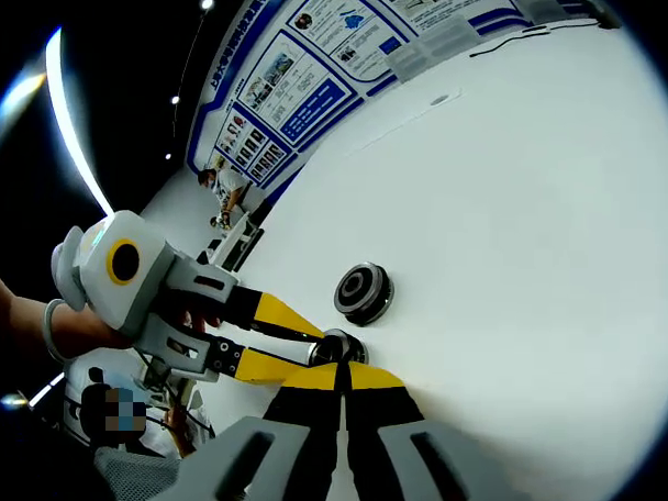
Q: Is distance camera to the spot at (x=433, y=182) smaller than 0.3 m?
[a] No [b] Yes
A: [b] Yes
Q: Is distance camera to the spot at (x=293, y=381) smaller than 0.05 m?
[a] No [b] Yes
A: [a] No
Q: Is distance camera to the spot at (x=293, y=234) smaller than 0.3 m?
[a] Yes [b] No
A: [b] No
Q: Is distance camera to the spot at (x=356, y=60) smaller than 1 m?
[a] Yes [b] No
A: [b] No
